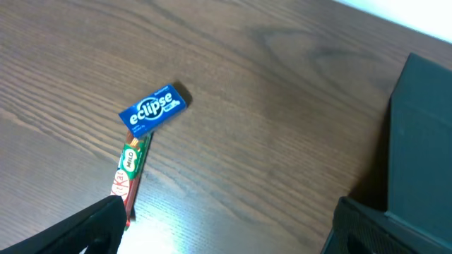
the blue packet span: 7.6 centimeters.
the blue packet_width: 4.1 centimeters.
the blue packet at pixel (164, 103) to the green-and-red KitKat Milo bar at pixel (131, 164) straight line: 9.0 centimeters.
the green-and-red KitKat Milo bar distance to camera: 29.4 centimeters.
